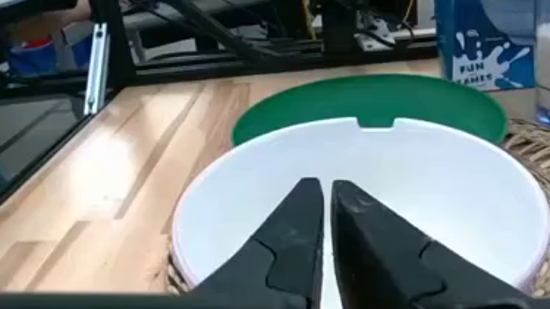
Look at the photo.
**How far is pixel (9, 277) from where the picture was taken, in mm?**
379mm, roughly.

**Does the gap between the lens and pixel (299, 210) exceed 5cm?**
Yes.

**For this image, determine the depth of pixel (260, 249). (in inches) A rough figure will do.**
Roughly 3in from the viewpoint.

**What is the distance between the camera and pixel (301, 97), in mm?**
Maybe 552mm.

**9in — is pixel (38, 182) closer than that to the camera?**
No.

